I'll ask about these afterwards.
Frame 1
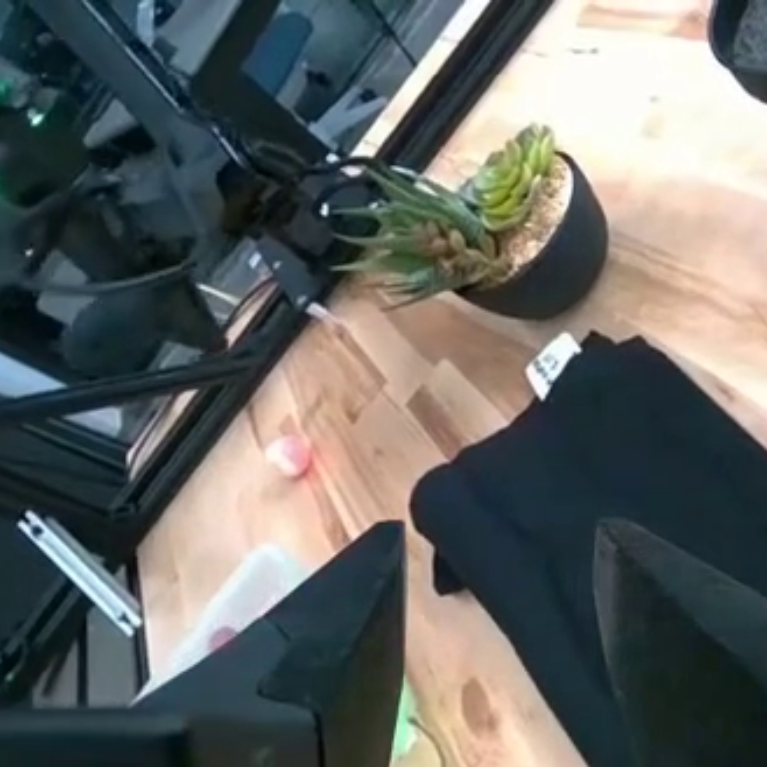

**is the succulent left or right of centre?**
right

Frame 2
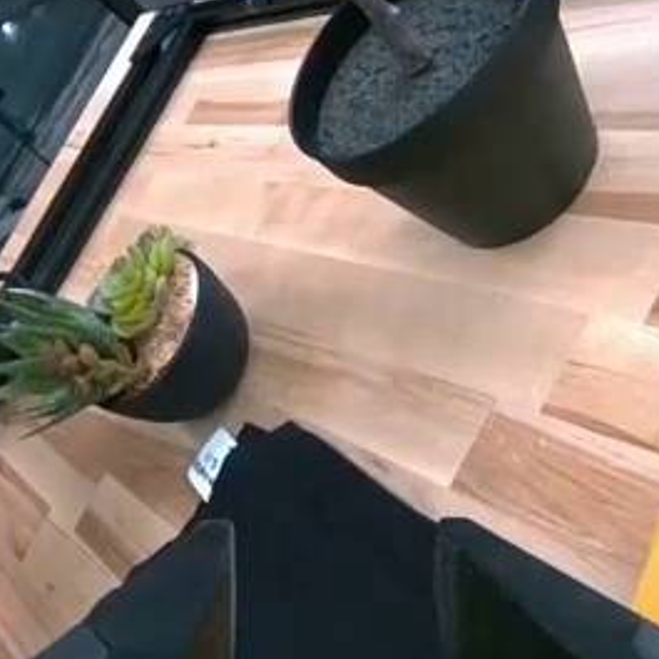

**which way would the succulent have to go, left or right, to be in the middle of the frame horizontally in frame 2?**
right

